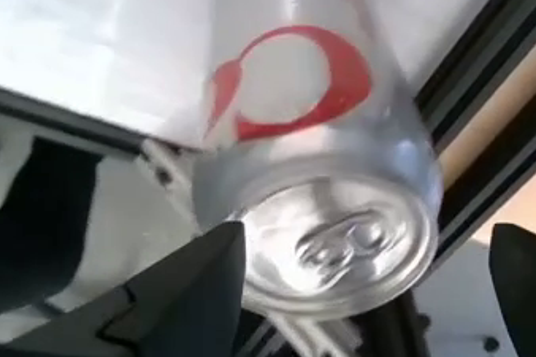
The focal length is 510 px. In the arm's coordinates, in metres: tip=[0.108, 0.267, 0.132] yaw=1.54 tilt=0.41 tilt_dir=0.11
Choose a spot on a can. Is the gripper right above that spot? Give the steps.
Can: at (314, 167)
Spot straight below the gripper: (368, 216)
Error right in the image ≈ -0.011 m
Error up in the image ≈ 0.013 m
Image right, in the arm's axes = (cos(yaw), sin(yaw)) = (cos(1.54), sin(1.54)) = (0.031, 1.000)
Image up, in the arm's axes = (-sin(yaw), cos(yaw)) = (-1.000, 0.031)
Move = error right × image right + error up × image up = -0.011 × (0.031, 1.000) + 0.013 × (-1.000, 0.031) = (-0.013, -0.011) m
Target = tip + move = (0.108, 0.267) + (-0.013, -0.011) = (0.095, 0.256) m
Distance to move = √((-0.013)² + (-0.011)²) = 0.017 m
Lined up (within 0.02 m)? 0.017 < 0.02, so yes
